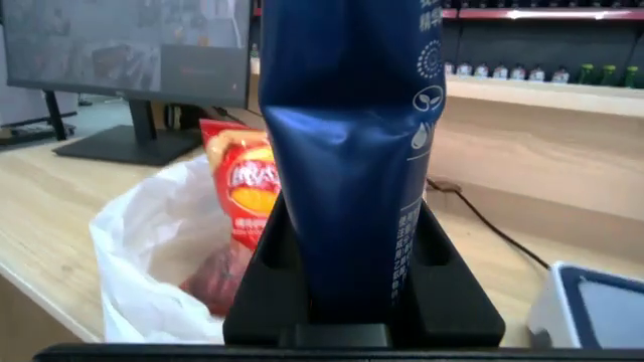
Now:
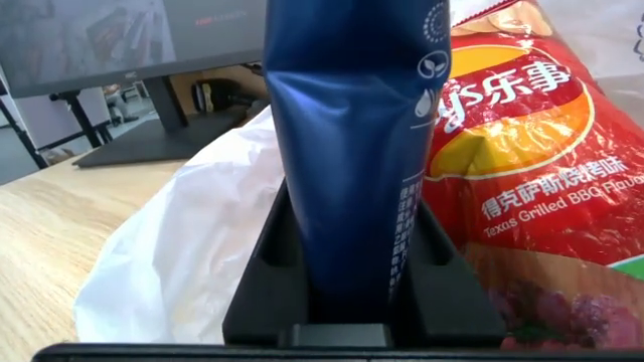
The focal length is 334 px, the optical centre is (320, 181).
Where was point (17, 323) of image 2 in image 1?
[27, 253]
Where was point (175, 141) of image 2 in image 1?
[144, 149]
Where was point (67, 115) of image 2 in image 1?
[39, 102]
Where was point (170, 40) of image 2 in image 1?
[159, 76]
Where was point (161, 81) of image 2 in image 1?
[143, 102]
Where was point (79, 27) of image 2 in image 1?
[87, 49]
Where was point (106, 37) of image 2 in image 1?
[107, 61]
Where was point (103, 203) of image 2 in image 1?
[81, 187]
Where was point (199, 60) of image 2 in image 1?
[178, 96]
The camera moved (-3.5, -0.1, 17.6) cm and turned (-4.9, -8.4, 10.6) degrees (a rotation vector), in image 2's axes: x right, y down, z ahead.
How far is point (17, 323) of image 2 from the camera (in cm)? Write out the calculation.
Same point in image 1: (27, 253)
Lens distortion: small
Without the rotation = (27, 253) rotated by (4.9, 8.4, -10.6) degrees = (121, 260)
Parallax in x = 121 - 17 = 104 px
Pixels from centre = 121 - 320 = -199 px
Depth = (focal length · move right - pixels from centre · move ahead) / parallax = (334 · (-3.5) - (-199) · 17.6) / 104 = (-1169 - (-3502.4)) / 104 = 2333.4 / 104 = 22.4 cm
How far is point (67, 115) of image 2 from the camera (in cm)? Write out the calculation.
Same point in image 1: (39, 102)
Lens distortion: small
Without the rotation = (39, 102) rotated by (4.9, 8.4, -10.6) degrees = (99, 126)
Parallax in x = 99 - 67 = 32 px
Pixels from centre = 99 - 320 = -221 px
Depth = (focal length · move right - pixels from centre · move ahead) / parallax = (334 · (-3.5) - (-221) · 17.6) / 32 = (-1169 - (-3889.6)) / 32 = 2720.6 / 32 = 85.0 cm
